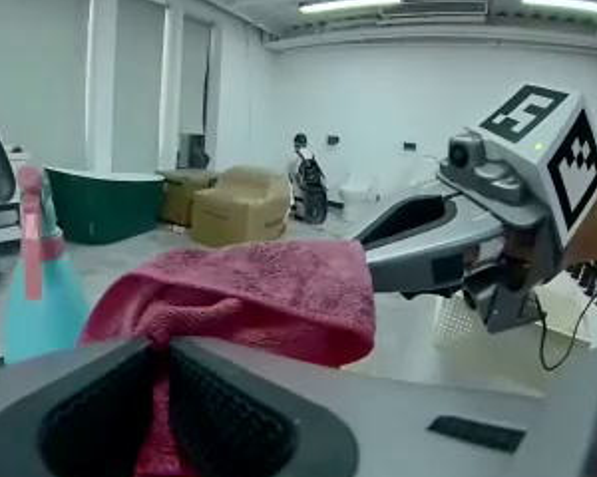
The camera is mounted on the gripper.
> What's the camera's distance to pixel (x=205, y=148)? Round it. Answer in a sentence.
The photo places pixel (x=205, y=148) at a depth of 4.2 m.
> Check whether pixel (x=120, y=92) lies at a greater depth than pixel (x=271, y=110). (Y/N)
N
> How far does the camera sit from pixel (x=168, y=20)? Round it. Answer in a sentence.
The distance between the lens and pixel (x=168, y=20) is 2.9 m.
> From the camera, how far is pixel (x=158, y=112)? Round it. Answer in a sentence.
Seen from the camera, pixel (x=158, y=112) lies at a depth of 3.2 m.
